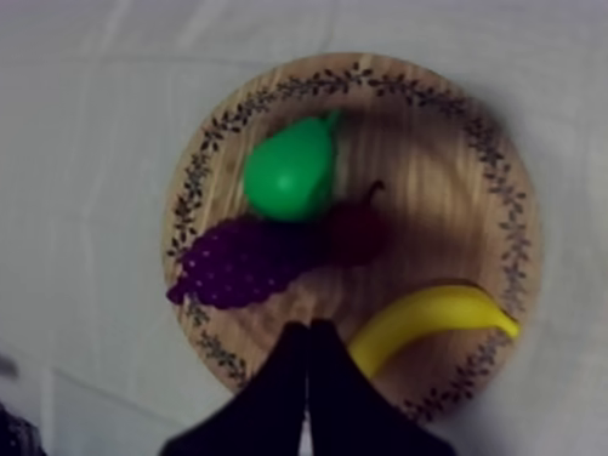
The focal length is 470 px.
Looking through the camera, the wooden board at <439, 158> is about 0.350 m away.
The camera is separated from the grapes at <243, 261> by 0.345 m.
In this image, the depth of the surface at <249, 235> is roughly 0.350 m.
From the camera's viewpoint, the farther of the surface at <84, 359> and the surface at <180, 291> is the surface at <84, 359>.
